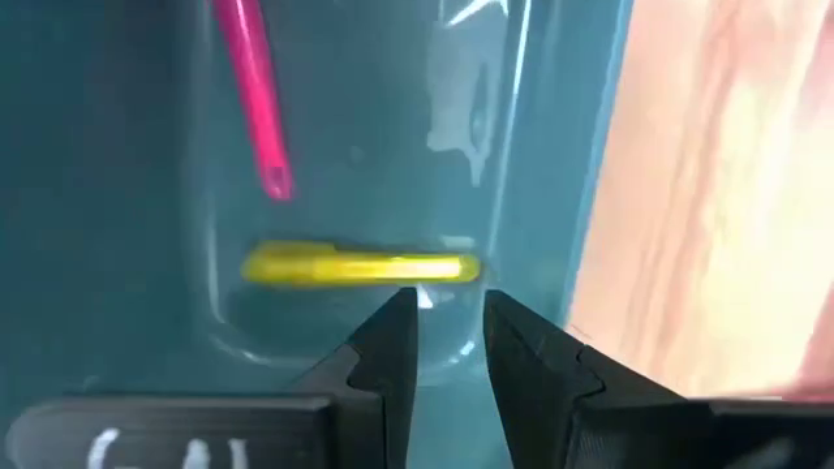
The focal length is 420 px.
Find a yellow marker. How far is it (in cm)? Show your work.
Location: (293, 262)
Endpoints: (247, 260), (478, 273)
Size in the image = sqrt((478 - 247)^2 + (273 - 260)^2) = 231 px
Real size: about 8.9 cm
Distance = focal length * real size / size in the image = 420 * 8.9 / 231 = 16.2 cm
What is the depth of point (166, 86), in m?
0.136
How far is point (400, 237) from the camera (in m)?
0.165
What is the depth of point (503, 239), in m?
0.166
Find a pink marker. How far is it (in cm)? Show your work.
Location: (256, 82)
Endpoints: (242, 102), (275, 93)
Size in the image = sqrt((275 - 242)^2 + (102 - 93)^2) = 34 px
Real size: about 1.1 cm
Distance = focal length * real size / size in the image = 420 * 1.1 / 34 = 13.6 cm
